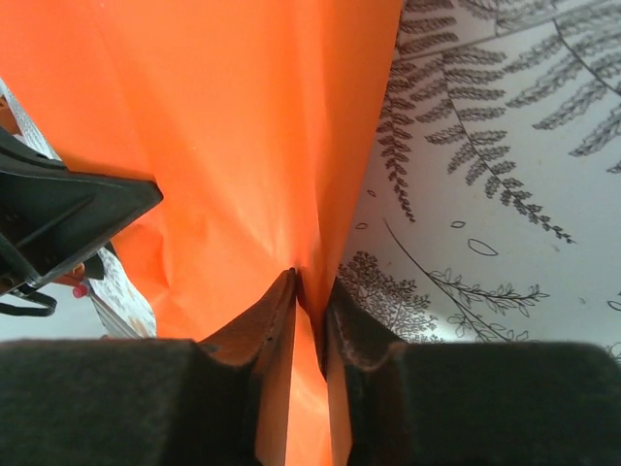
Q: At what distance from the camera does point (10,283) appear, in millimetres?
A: 205mm
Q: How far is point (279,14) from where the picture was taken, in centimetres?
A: 11.6cm
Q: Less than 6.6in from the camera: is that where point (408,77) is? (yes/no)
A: Yes
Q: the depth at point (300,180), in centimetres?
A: 13.6cm
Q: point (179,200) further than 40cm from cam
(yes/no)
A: No
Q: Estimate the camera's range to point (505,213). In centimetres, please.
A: 10.0cm
